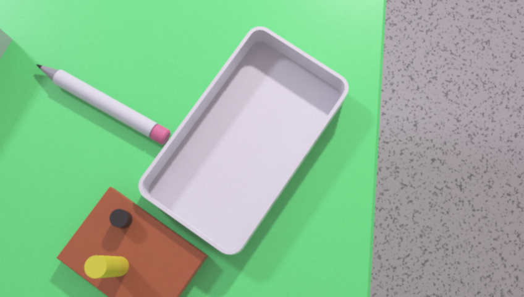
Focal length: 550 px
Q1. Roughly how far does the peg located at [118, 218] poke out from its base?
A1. 1.1 centimeters

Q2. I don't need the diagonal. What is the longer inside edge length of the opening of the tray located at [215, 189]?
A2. 11.5 centimeters

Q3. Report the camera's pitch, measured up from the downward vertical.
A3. 12 deg

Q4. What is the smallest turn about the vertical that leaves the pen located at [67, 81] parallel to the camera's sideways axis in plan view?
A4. 30 deg

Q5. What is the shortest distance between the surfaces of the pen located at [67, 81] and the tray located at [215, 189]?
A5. 0.5 centimeters

